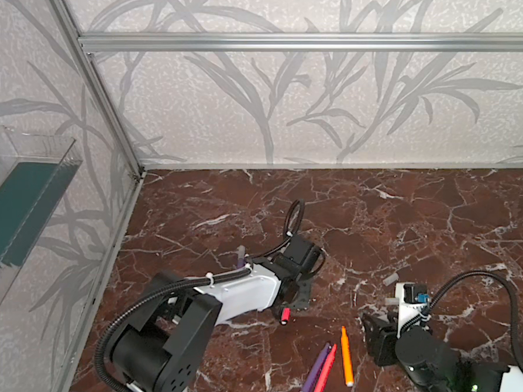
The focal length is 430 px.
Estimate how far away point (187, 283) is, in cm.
53.8
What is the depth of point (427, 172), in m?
1.230
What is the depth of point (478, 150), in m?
1.249
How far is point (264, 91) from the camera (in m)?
1.094
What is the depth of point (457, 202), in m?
1.166
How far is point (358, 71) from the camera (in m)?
1.057
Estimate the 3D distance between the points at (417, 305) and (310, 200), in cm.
53.1
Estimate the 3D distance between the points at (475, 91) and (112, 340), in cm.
97.8
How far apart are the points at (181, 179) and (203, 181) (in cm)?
7.1
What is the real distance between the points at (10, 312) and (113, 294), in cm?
22.0
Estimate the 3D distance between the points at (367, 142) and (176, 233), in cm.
57.1
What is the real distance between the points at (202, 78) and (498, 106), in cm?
76.6
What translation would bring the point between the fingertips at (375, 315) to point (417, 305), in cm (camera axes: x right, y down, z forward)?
5.4, -4.4, -11.3
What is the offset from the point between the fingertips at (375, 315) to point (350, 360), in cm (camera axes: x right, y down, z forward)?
-4.3, 11.0, 6.5
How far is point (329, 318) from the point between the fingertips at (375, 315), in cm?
16.3
